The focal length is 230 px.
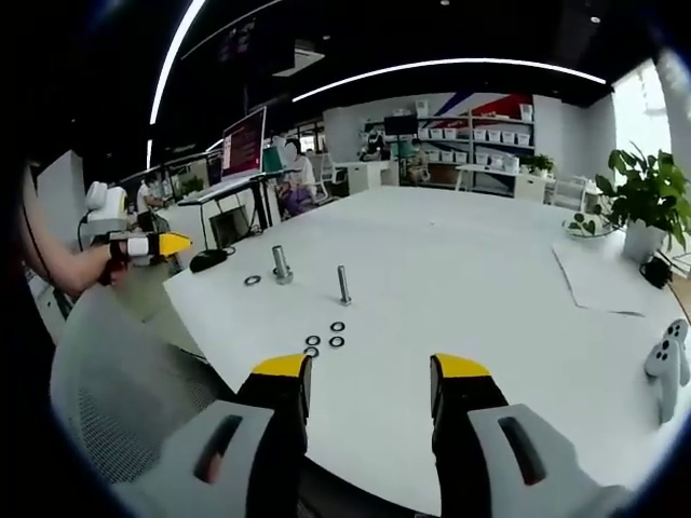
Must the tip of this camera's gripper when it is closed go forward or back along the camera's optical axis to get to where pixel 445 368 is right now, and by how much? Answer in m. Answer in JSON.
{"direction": "back", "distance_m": 0.039}

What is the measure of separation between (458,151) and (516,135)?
58.27 inches

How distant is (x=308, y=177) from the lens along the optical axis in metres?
2.61

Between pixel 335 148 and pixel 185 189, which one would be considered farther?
pixel 335 148

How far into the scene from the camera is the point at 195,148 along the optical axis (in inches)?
167.31

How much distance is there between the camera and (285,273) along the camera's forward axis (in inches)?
15.49

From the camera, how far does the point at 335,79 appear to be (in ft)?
11.99

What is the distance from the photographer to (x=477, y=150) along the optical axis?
4.23m

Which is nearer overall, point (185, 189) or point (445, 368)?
point (445, 368)

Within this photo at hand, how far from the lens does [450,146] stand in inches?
179.94

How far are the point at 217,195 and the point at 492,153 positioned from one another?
5.23 m

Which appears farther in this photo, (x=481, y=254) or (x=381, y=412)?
(x=481, y=254)

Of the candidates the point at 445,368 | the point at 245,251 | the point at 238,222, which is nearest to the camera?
the point at 445,368

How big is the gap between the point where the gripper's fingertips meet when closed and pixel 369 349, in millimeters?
132

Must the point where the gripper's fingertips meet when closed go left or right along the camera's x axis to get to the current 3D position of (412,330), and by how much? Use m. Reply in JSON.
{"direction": "right", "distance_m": 0.051}

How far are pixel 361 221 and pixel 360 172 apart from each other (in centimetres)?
311.8

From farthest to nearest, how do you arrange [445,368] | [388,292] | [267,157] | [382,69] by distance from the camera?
1. [382,69]
2. [267,157]
3. [388,292]
4. [445,368]

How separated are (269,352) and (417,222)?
0.52 m

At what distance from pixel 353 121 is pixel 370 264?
249.04 inches

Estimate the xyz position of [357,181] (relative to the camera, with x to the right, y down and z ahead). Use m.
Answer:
(-0.079, -1.244, 3.598)

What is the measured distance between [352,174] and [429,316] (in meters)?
3.66

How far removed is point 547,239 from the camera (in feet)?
1.55

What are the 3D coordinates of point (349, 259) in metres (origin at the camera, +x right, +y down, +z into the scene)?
(-0.027, 0.004, 0.462)

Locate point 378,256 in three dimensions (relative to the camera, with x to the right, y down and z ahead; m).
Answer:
(0.032, -0.003, 0.463)

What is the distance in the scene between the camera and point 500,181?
166.09 inches

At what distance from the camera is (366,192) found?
1.10 metres

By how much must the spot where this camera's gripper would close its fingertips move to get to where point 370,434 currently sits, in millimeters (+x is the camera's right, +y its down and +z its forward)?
(-4, 98, 26)
